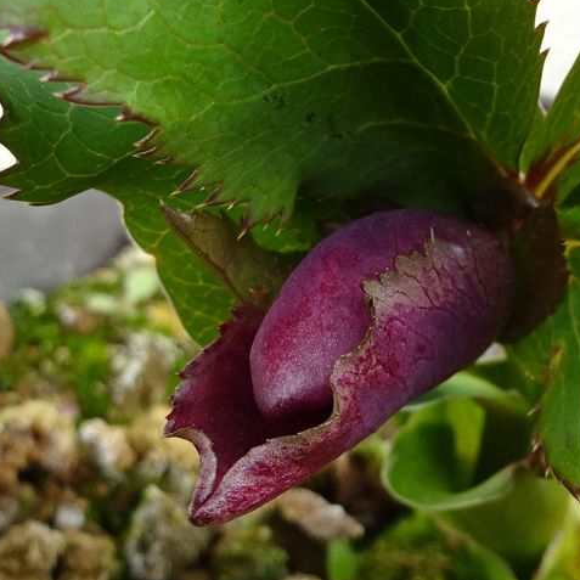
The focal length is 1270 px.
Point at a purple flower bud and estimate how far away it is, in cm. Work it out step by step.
Position in the image: (338, 353)
Edges: (192, 505), (486, 234)
Apparent size = √((486 − 192)² + (505 − 234)²) = 400 px
Real size ≈ 2.9 cm
Depth = focal length × real size ÷ apparent size = 1270 × 2.9 ÷ 400 = 9.2 cm
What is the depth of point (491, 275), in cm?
10.4
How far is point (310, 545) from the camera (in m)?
0.15
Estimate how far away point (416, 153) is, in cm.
10.9
